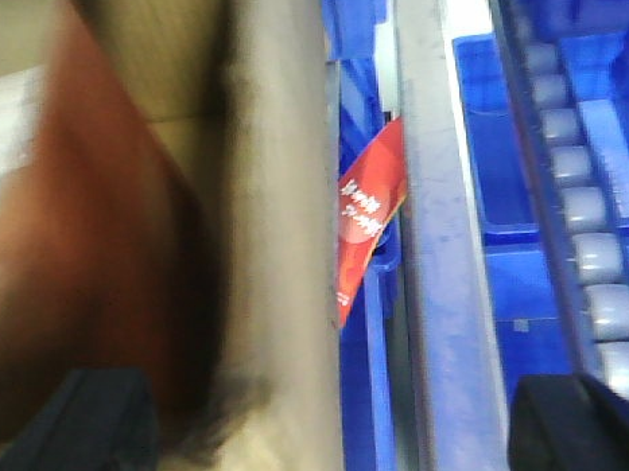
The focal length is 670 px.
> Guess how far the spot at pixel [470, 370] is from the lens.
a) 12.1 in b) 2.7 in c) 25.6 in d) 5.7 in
a
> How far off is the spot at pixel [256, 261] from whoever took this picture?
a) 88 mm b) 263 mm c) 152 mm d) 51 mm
c
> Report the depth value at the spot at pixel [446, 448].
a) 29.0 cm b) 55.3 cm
a
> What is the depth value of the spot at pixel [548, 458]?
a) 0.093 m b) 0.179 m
a
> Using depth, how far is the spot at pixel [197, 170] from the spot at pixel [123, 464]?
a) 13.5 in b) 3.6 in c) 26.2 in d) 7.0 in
a
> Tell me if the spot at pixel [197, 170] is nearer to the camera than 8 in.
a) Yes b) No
b
